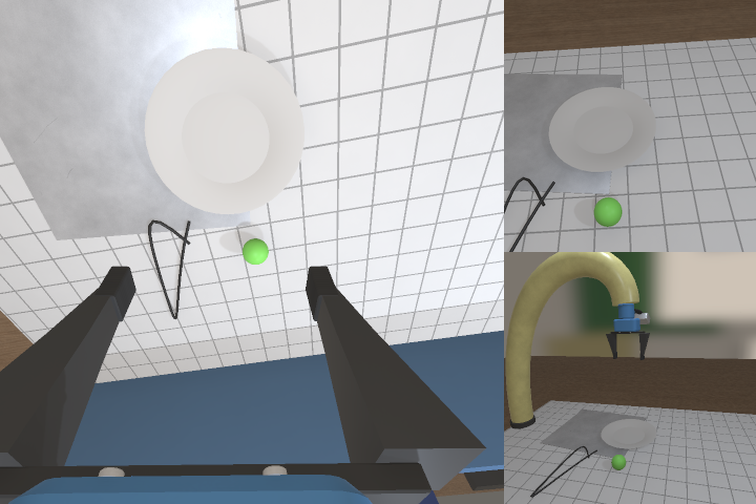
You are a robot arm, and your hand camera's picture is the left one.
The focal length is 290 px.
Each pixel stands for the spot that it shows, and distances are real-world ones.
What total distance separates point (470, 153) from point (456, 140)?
32 mm

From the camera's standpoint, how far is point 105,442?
22.96 inches

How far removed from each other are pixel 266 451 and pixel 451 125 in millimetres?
591

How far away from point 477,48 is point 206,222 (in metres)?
0.37

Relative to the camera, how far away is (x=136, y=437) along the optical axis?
0.58 metres

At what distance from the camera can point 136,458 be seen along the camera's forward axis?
1.809 feet

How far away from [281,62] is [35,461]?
1.198 ft

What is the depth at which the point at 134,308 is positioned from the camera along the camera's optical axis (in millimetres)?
520

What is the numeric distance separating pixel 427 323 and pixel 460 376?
0.12 meters

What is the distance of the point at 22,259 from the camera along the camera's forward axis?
0.45 metres

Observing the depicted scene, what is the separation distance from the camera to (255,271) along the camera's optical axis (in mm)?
483

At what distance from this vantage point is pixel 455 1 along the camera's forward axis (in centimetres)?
29.2

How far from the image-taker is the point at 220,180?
383 millimetres

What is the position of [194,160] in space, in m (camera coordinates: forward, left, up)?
(0.365, 0.074, 0.118)

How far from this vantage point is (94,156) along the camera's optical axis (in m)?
0.36

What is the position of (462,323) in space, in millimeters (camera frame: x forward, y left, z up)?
(589, -420, -144)

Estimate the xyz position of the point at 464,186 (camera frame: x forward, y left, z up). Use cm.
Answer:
(41.1, -29.7, 9.3)

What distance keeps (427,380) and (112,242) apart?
64.5 cm
